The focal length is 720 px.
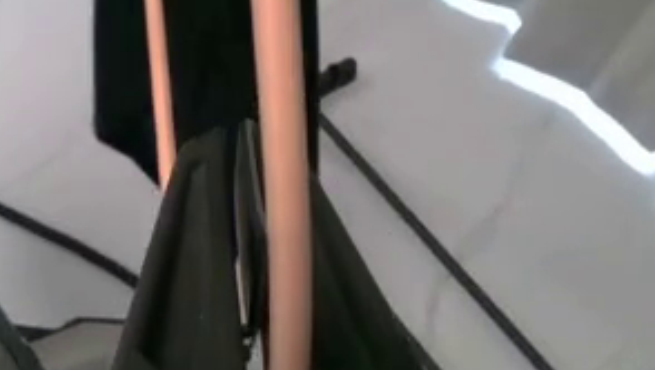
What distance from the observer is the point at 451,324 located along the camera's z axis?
1.202 m

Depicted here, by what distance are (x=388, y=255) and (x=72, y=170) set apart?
559mm

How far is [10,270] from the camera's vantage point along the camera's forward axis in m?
1.114

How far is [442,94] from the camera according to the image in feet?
4.594

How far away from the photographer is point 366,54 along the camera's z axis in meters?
1.422

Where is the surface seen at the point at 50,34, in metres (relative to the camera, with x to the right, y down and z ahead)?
(-0.540, -0.296, 1.332)

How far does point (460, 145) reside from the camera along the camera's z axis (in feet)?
4.450

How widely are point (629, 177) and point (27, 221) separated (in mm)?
1033

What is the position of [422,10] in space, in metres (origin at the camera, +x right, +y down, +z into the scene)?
(0.177, -0.346, 1.481)

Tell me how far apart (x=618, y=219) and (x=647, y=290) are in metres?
0.124

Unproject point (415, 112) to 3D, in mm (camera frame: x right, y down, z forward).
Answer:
(152, -134, 1377)

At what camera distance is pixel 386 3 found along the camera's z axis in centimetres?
148.0

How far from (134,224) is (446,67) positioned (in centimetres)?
65.6

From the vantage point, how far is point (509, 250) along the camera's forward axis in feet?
4.196

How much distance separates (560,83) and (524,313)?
446 mm

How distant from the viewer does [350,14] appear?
1.461 metres

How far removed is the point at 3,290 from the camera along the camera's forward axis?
1096 millimetres
